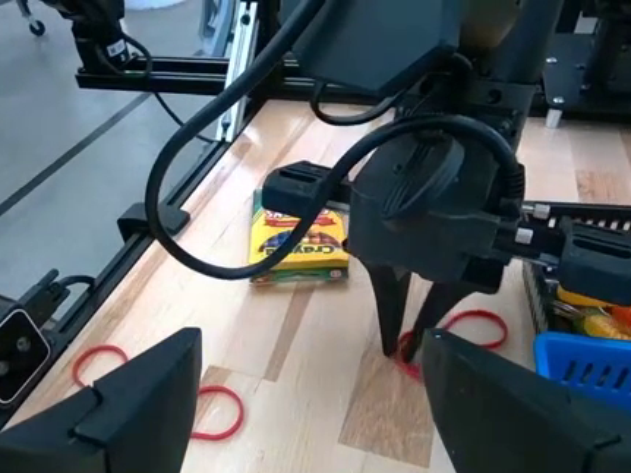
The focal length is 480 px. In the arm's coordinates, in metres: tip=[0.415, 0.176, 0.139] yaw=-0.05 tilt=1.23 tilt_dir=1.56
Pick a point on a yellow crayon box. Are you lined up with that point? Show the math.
Yellow crayon box: at (316, 262)
Spot straight below the gripper: below the picture
Offset right in the picture ≈ 0.011 m
Offset up in the picture ≈ 0.191 m
Picture right, in the arm's axes = (cos(yaw), sin(yaw)) = (cos(-0.05), sin(-0.05)) = (0.999, -0.050)
Picture up, in the arm's axes = (-sin(yaw), cos(yaw)) = (0.050, 0.999)
Move = offset right · picture right + offset up · picture up = 0.011 · (0.999, -0.050) + 0.191 · (0.050, 0.999) = (0.021, 0.190) m
Goal = tip + move = (0.415, 0.176) + (0.021, 0.190) = (0.436, 0.366) m
Distance to move = √(0.021² + 0.190²) = 0.191 m
Lined up (within 0.02 m)? 0.191 ≥ 0.02, so no
